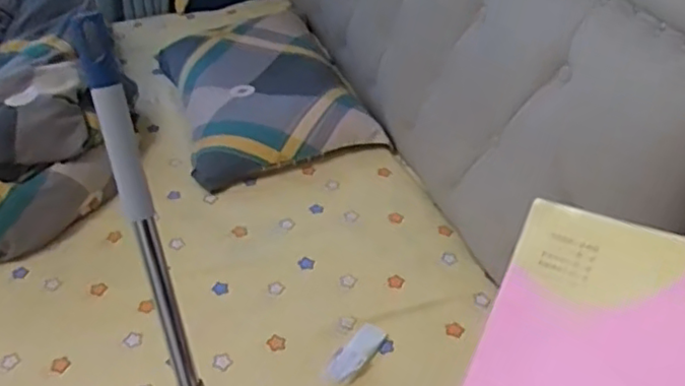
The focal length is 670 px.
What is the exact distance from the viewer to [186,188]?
1.437 m

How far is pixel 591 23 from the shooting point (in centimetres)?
85.2

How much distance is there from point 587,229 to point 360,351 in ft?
2.680

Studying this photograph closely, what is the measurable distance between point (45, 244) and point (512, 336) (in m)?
1.090

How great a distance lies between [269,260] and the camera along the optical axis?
4.276 feet

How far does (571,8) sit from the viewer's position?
0.877 meters

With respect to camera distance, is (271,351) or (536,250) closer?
(536,250)

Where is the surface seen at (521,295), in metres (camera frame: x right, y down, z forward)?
(0.098, 0.056, 0.376)

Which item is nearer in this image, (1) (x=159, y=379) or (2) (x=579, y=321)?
(2) (x=579, y=321)

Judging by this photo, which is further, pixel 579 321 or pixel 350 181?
pixel 350 181

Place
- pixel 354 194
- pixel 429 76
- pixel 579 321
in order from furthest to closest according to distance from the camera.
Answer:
pixel 354 194 > pixel 429 76 > pixel 579 321

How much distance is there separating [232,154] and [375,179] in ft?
1.036

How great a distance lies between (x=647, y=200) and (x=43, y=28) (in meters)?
1.146

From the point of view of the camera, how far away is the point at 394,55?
4.619 ft

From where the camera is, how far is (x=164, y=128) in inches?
63.27

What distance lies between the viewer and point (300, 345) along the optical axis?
1.146 metres

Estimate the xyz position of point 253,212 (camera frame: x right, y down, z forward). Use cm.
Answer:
(-18.6, 4.1, 139.6)

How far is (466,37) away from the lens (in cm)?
108.8

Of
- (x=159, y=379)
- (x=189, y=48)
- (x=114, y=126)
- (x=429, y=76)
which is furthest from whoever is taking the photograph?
(x=189, y=48)

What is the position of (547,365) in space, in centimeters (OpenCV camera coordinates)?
(10.7, 9.0, 35.9)

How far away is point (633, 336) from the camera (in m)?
0.332

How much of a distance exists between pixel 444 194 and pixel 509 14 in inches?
17.33

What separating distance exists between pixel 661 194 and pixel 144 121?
1.134 meters
